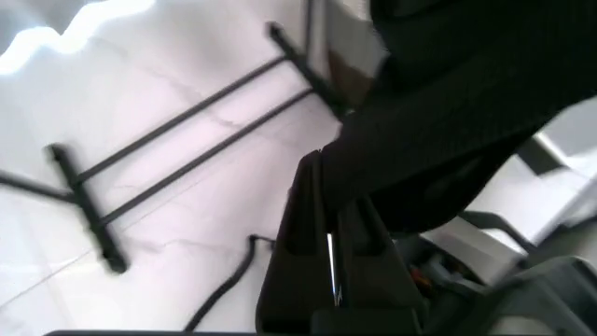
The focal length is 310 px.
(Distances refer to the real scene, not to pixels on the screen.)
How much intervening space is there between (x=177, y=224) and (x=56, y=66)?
60.8 centimetres

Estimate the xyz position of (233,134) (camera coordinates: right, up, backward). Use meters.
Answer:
(-0.174, 0.101, -0.854)

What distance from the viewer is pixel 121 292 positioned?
71.1cm

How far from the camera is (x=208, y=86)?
895 mm

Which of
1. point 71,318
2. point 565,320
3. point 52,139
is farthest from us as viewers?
point 52,139

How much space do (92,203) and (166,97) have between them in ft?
1.137

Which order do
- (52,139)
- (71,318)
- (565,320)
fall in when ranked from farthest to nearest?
(52,139)
(71,318)
(565,320)

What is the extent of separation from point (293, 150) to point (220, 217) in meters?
0.265

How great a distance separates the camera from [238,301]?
721 millimetres

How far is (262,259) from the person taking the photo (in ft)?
2.460

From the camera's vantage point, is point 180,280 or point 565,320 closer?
point 565,320

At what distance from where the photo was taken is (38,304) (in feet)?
2.284

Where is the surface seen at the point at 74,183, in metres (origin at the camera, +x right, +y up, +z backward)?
(-0.562, -0.032, -0.763)

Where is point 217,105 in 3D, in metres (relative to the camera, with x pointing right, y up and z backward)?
(-0.225, 0.190, -0.877)

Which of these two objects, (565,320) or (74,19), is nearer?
(565,320)

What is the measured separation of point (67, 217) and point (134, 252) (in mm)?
197

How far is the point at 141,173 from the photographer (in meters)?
0.805

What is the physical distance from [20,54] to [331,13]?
0.909m

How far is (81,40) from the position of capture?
2.972 feet

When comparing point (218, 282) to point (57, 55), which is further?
point (57, 55)

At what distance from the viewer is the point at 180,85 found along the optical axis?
0.890m

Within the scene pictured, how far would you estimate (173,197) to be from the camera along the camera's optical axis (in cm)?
78.7

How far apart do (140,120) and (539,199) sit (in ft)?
3.703
